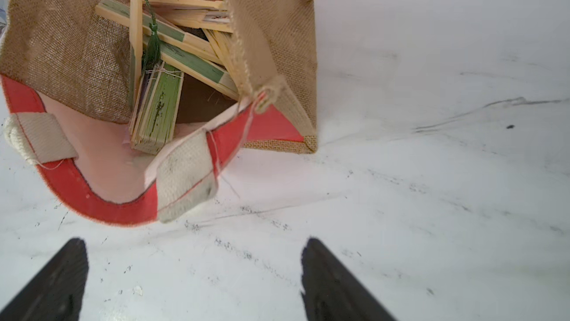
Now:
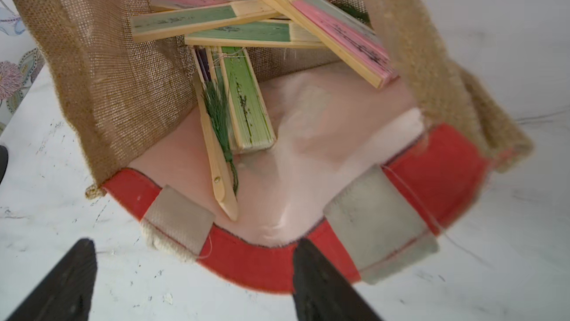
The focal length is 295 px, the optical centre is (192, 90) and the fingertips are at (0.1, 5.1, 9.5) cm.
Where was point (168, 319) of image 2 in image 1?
[139, 309]
